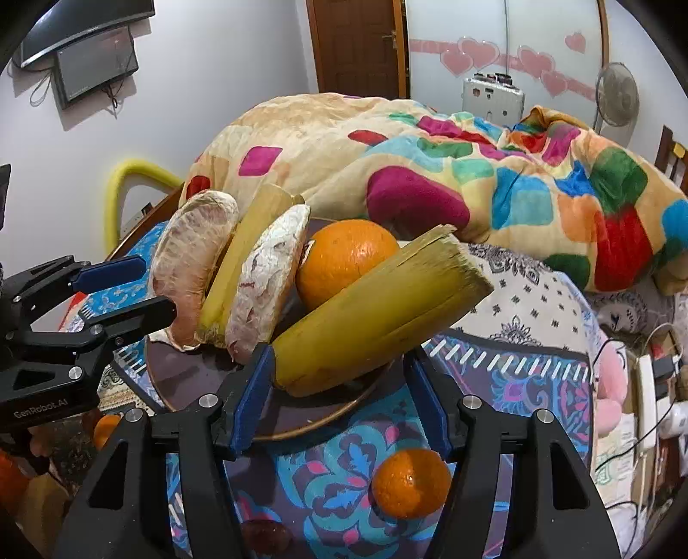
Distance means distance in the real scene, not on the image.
Can you estimate how far pixel <385, 77> is from pixel <251, 325>?
=> The distance is about 259.1 cm.
Answer this for the image: pixel <324, 367> closer to the camera than pixel <385, 77>?
=> Yes
By how much does the camera's distance to pixel <180, 139> exceed its distance to pixel <308, 392>?
=> 98.6 cm behind.
Tell me which of pixel <434, 311> and pixel <251, 325> is more distant from the lens.
=> Farther: pixel <251, 325>
Is pixel <446, 334> nearer than 10 cm to the camera or not?
=> No
